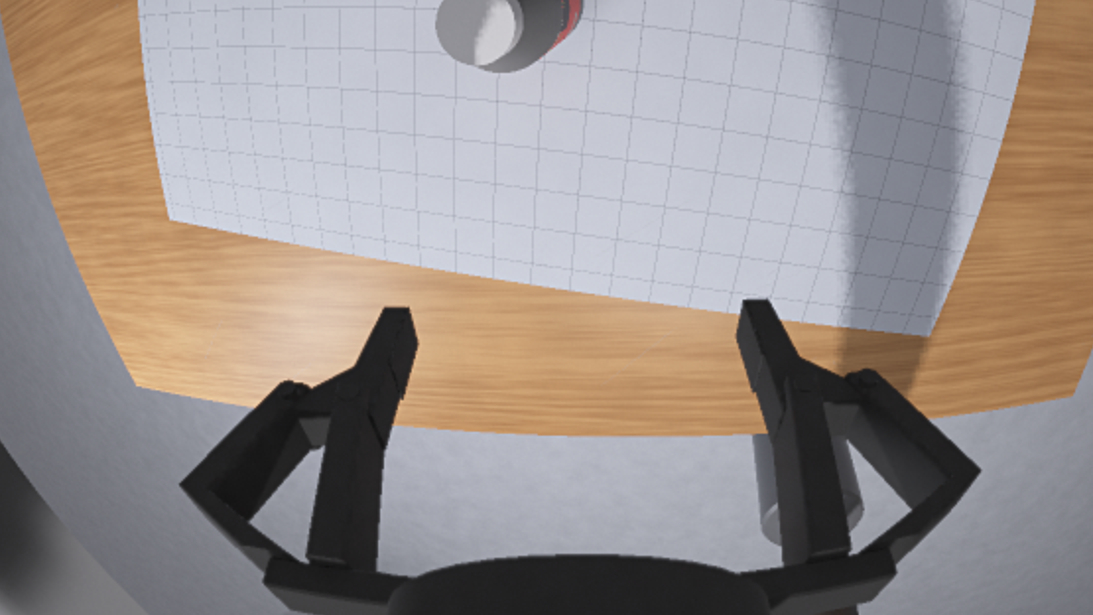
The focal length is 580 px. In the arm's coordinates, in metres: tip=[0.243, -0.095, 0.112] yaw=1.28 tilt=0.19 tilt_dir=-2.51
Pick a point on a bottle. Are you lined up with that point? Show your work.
Bottle: at (511, 12)
Spot straight below the gripper: (628, 114)
Offset right in the picture ~ -0.034 m
Offset up in the picture ~ 0.066 m
Picture right, in the arm's axes = (cos(yaw), sin(yaw)) = (cos(1.28), sin(1.28)) = (0.287, 0.958)
Picture up, in the arm's axes = (-sin(yaw), cos(yaw)) = (-0.958, 0.287)
Move = offset right * picture right + offset up * picture up = -0.034 * (0.287, 0.958) + 0.066 * (-0.958, 0.287) = (-0.073, -0.014) m
Target = tip + move = (0.243, -0.095) + (-0.073, -0.014) = (0.170, -0.109) m
Distance to move = sqrt((-0.073)**2 + (-0.014)**2) = 0.074 m
Lined up (within 0.02 m)? 0.074 >= 0.02, so no
